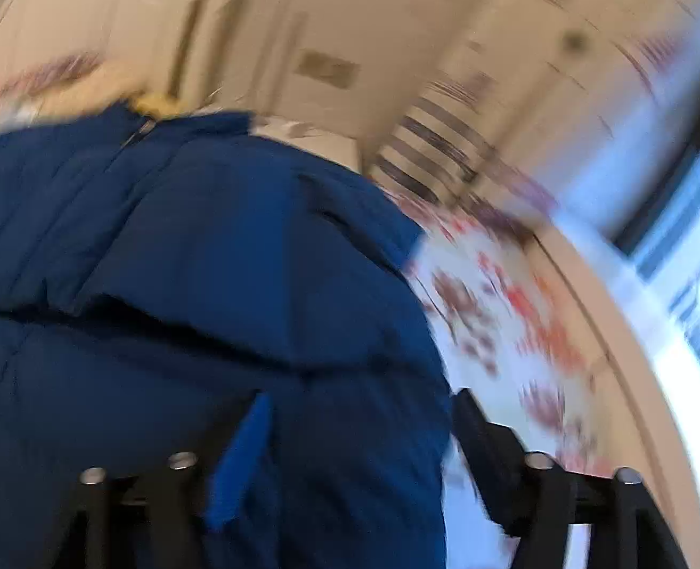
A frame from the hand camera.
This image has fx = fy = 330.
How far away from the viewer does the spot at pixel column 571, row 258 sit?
Somewhere near 356 mm.
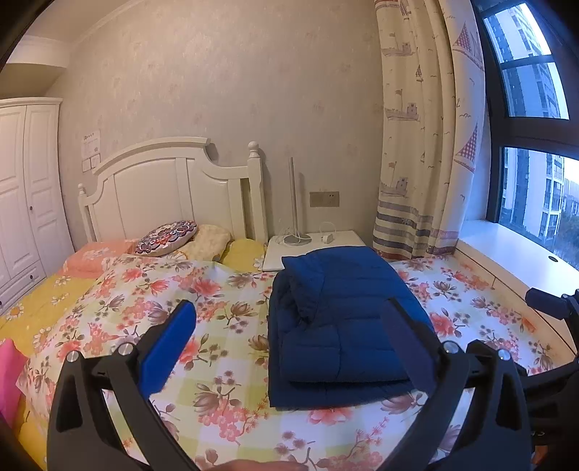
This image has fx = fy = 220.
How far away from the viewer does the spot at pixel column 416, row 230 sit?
Somewhere near 843 mm.
